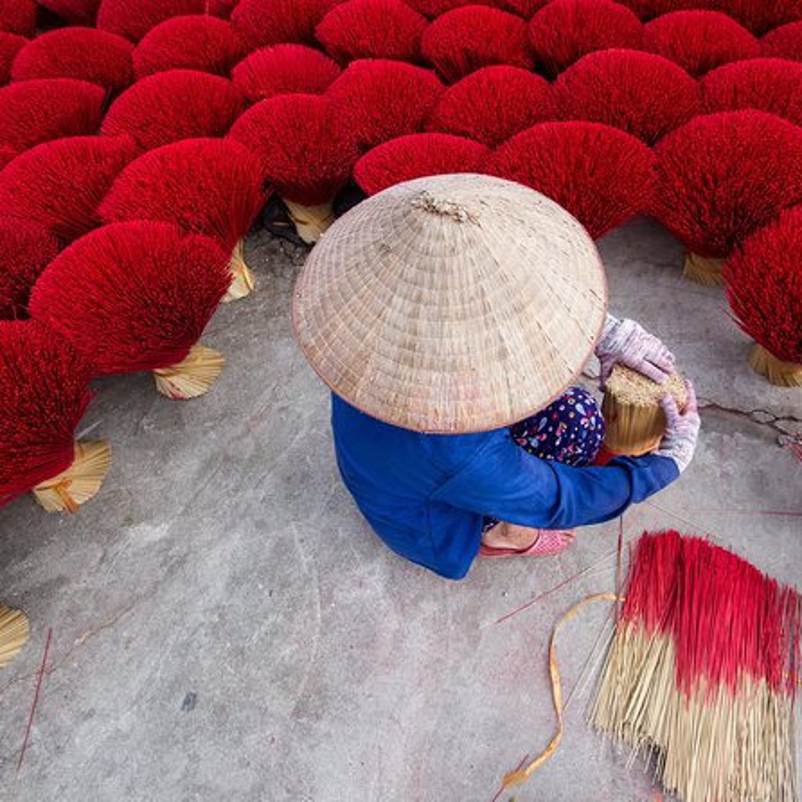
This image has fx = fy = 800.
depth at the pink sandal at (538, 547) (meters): 1.56
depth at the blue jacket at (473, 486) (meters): 1.14
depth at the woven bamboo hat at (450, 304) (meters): 1.00
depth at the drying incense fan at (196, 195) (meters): 1.75
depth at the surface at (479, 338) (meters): 1.01
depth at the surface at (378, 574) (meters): 1.58
